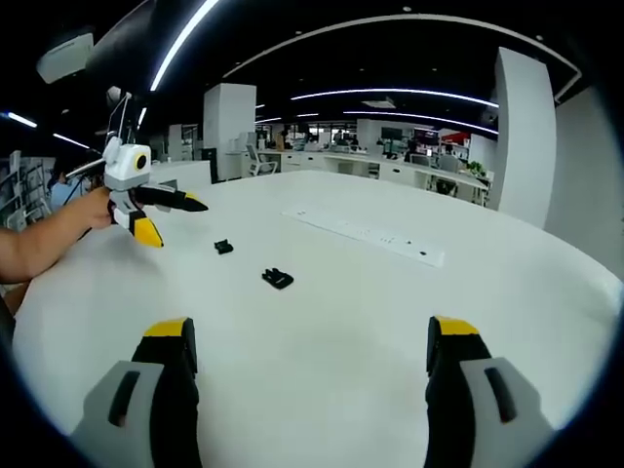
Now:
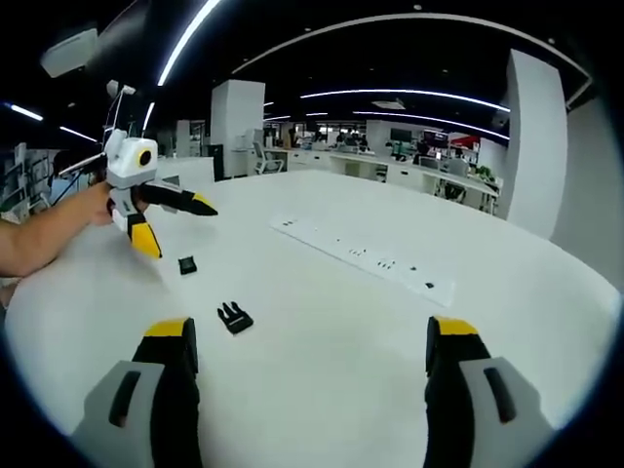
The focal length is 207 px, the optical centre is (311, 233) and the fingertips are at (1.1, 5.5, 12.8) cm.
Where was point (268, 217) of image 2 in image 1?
[269, 212]
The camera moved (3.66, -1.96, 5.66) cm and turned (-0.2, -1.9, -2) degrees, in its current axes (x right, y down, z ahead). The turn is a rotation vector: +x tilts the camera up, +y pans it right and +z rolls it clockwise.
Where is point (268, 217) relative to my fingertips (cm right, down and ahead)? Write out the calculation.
Match in image 1: (269, 212)
Lens distortion: small
Corrected for the turn = (269, 212) rotated by (0.2, 1.9, 2) degrees = (277, 210)
Shift in x = 277 - 268 = 9 px, too small to triangulate
Estimated depth ≈ 35.9 cm
Right of the camera = (x - centre x) * depth / focal length = (268 - 311) * 35.9 / 207 = -7.5 cm
Down from the camera = (y - centre y) * depth / focal length = (217 - 233) * 35.9 / 207 = -2.8 cm
Offset = (right, down, depth) - fingertips = (-7.5, -2.8, 35.9) - (1.1, 5.5, 12.8) = (-8.6, -8.3, 23.1) cm
Is that point where the fingertips would close? no
